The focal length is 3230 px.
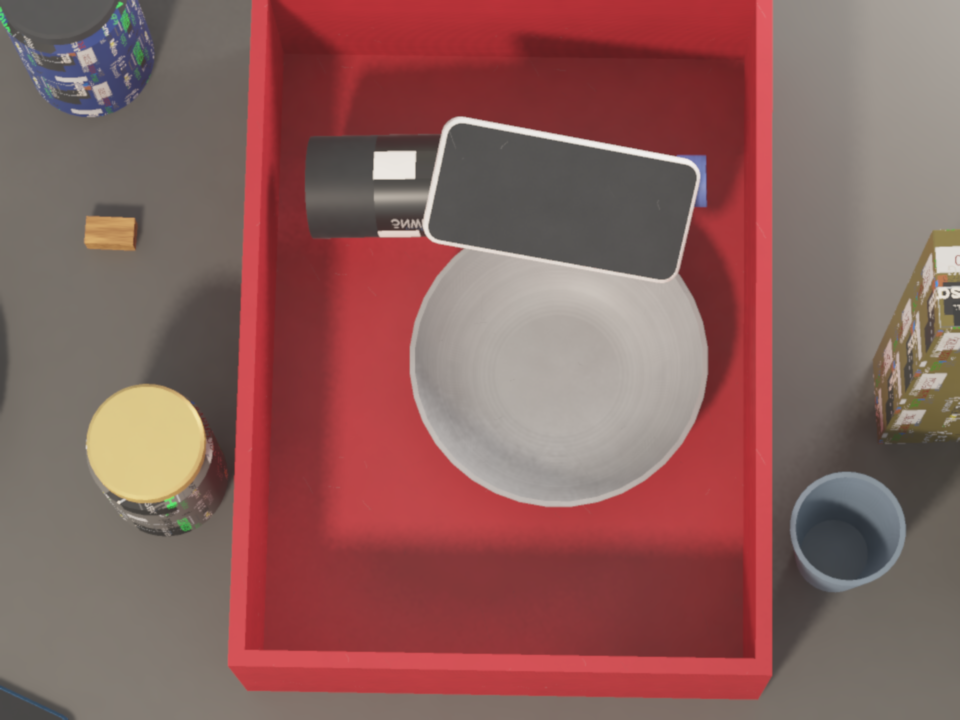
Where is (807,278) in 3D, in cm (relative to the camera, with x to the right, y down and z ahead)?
(19.7, -4.9, 194.9)

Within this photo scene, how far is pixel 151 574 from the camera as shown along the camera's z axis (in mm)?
1918

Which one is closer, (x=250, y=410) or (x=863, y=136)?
(x=250, y=410)

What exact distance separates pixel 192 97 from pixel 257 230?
17.5 cm

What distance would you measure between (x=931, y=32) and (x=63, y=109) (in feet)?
1.75

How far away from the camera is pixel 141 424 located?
181.8cm

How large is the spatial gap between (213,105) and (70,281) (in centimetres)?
13.9

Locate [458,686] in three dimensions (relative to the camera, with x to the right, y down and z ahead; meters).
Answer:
(-0.012, 0.188, 1.859)

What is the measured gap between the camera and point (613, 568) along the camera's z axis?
75.22 inches

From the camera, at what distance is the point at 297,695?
1901 millimetres

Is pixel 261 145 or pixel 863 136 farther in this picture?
pixel 863 136

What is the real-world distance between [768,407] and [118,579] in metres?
0.41

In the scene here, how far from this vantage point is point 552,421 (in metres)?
1.93

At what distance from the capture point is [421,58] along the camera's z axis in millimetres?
1980

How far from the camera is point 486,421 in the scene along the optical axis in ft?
6.31

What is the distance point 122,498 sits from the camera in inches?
71.88
